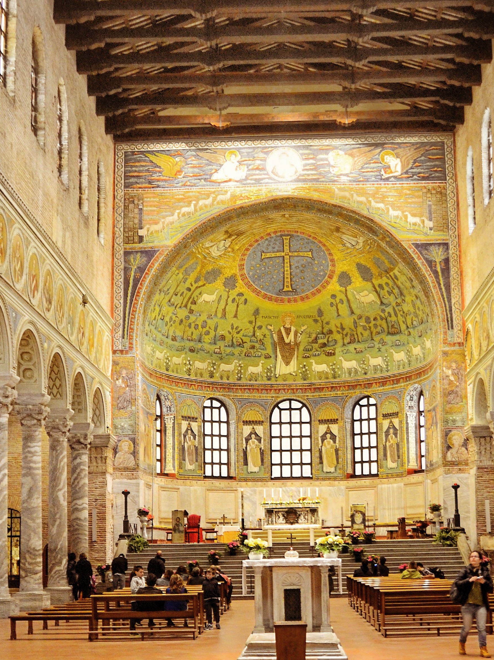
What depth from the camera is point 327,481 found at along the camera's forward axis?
47.6 m

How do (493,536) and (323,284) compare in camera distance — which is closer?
(493,536)

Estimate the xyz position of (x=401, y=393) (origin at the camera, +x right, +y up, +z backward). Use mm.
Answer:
(6370, -2627, -45768)

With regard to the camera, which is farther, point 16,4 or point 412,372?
point 412,372

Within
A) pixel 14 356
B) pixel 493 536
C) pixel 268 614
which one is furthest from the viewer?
pixel 493 536

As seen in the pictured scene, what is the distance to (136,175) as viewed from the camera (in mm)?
41034

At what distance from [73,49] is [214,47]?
4.48 m

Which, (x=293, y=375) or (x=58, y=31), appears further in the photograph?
(x=293, y=375)

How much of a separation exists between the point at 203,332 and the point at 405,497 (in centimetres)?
1071

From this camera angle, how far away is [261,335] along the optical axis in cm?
4817

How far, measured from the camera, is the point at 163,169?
41056 millimetres

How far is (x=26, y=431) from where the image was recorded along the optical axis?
2915 cm

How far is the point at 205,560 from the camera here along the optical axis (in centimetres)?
3943

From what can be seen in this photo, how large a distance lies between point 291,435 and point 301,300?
20.9 ft

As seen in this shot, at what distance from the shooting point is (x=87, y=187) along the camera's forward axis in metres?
35.6

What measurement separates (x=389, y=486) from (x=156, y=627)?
23.9 m

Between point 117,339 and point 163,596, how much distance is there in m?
20.7

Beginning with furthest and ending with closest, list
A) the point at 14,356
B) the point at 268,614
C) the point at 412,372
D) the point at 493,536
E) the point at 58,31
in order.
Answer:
1. the point at 412,372
2. the point at 493,536
3. the point at 58,31
4. the point at 14,356
5. the point at 268,614

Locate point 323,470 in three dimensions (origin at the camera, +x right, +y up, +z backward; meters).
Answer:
(3.31, -6.07, -48.32)

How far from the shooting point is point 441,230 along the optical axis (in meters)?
40.4

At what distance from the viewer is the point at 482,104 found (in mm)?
35813

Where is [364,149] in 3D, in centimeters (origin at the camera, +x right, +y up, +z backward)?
(429, 661, -4085)

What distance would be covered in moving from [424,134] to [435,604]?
23786mm
